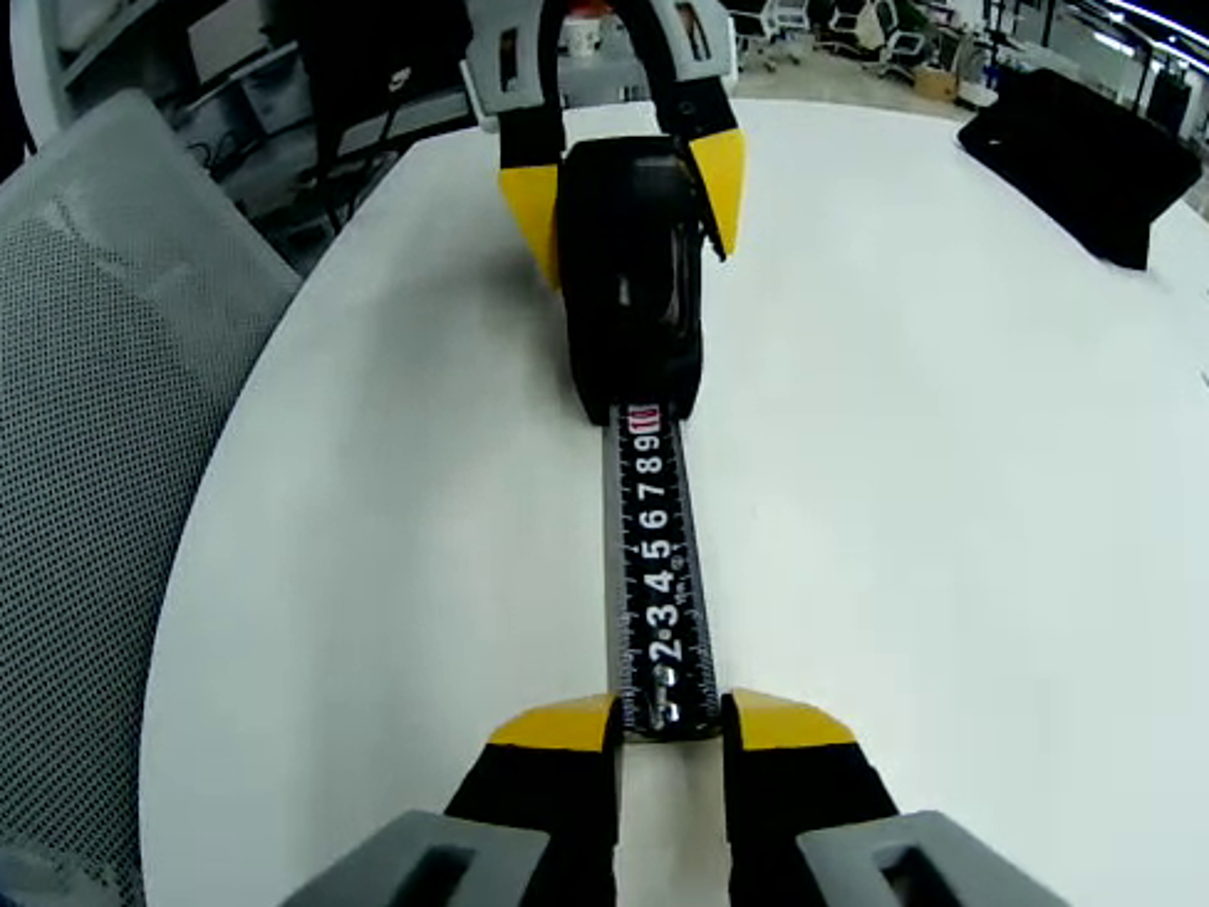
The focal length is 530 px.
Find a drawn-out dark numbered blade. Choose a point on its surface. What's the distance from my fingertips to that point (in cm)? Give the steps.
Where the fingertips would meet: pixel (672, 691), depth ≈ 12.5 cm
Drawn-out dark numbered blade: pixel (662, 623), depth ≈ 13.1 cm
Forward = object depth − fingertip depth = 13.1 − 12.5 = 0.6 cm
Right of the fingertips ≈ -0.3 cm
Down from the fingertips ≈ -1.7 cm
Total distance = √(forward² + right² + down²) = √(0.6² + (-0.3)² + (-1.7)²) = 1.8 cm
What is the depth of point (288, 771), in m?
0.106
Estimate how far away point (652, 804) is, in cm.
10.8
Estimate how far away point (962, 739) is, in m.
0.110
